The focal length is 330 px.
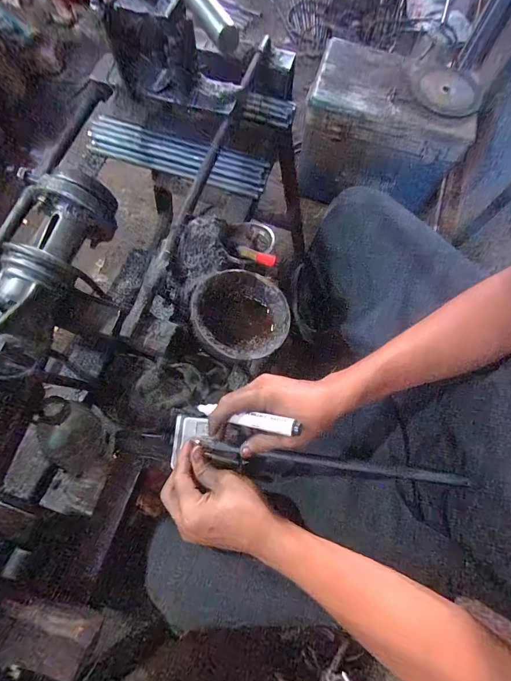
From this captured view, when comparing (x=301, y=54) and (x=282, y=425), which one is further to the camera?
(x=301, y=54)

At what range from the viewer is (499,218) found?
2.679 ft

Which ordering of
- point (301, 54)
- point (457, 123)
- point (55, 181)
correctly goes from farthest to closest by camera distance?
point (301, 54)
point (457, 123)
point (55, 181)

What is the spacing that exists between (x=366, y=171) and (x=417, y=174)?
0.156 meters

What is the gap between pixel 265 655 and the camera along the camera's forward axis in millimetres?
817

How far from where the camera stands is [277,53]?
1.716ft

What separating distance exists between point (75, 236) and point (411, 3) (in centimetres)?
189.1

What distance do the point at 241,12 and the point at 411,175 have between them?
1268mm

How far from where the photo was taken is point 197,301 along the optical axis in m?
0.410

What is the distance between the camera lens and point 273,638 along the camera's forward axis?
2.709 feet

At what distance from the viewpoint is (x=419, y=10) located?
4.754ft

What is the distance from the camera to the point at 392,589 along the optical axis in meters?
0.300

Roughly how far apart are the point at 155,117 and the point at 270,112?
192 millimetres

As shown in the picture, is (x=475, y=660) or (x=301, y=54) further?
(x=301, y=54)

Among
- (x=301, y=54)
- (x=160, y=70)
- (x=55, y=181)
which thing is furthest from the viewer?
(x=301, y=54)

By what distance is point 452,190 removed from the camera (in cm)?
107.1

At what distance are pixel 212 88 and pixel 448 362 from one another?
47.9 centimetres

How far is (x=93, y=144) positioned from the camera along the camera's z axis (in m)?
0.568

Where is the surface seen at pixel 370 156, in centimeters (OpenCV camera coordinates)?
(35.6, -56.9, 101.9)

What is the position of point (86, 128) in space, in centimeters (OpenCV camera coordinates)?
(-28.7, -35.8, 55.9)

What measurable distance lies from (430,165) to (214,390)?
1.019 metres

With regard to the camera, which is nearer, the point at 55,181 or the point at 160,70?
the point at 55,181

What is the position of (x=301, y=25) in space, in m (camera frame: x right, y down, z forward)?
(0.231, -1.580, 1.647)
